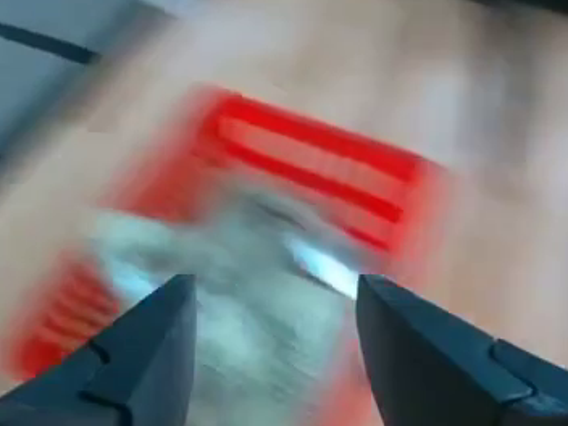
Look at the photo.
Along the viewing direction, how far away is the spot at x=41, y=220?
approx. 26.7cm
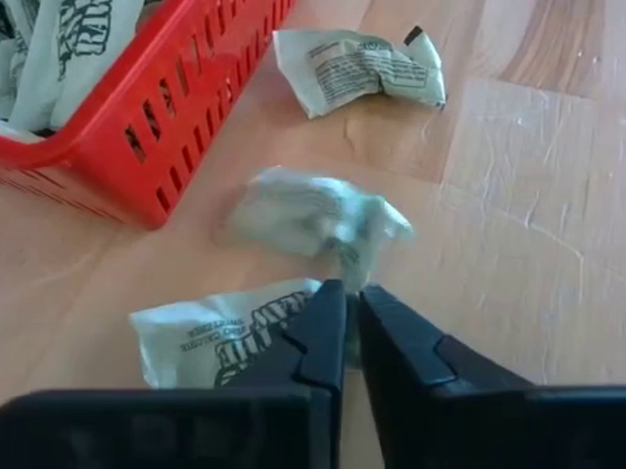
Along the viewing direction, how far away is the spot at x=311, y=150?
approx. 13.2cm
